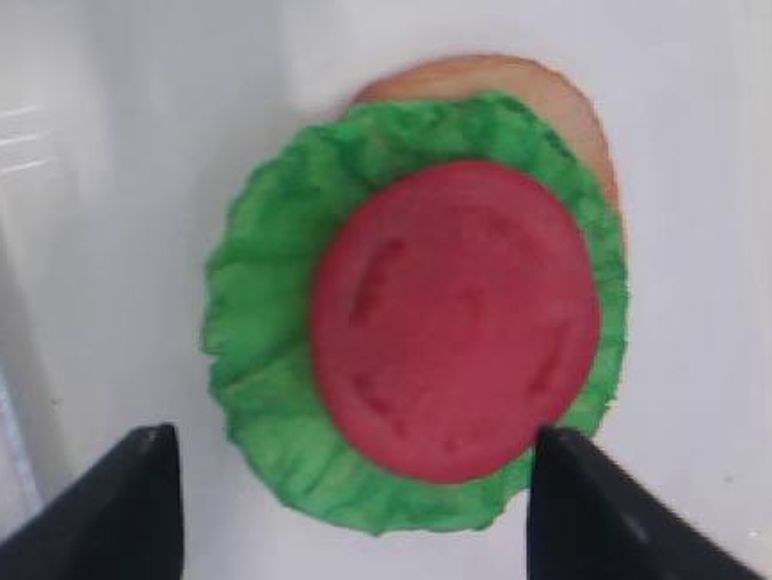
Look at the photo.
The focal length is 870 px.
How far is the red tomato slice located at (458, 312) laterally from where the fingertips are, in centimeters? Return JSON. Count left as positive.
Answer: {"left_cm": -2.5}
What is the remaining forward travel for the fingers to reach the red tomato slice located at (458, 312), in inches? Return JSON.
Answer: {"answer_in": 3.3}
